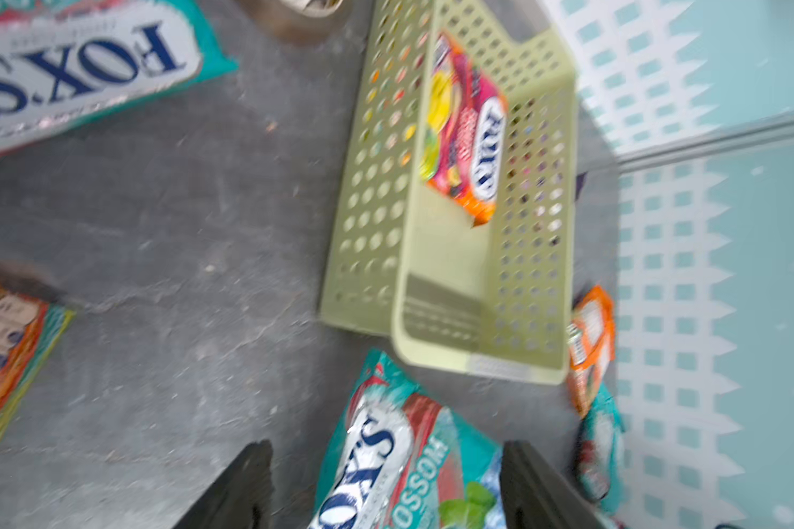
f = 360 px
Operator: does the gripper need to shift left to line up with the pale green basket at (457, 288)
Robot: No.
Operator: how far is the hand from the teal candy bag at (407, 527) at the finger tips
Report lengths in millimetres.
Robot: ~106 mm.
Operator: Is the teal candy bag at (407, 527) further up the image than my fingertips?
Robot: No.
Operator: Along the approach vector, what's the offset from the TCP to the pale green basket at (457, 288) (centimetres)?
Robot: ~23.1 cm.
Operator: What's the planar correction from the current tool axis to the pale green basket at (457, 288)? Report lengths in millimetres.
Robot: Right: 72 mm / down: 87 mm.
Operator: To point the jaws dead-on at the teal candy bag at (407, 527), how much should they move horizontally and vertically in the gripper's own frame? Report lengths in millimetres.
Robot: Right: 12 mm / down: 98 mm.
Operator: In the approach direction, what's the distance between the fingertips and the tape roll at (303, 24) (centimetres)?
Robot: ~20.2 cm.
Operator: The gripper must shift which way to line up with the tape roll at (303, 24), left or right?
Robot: Left.
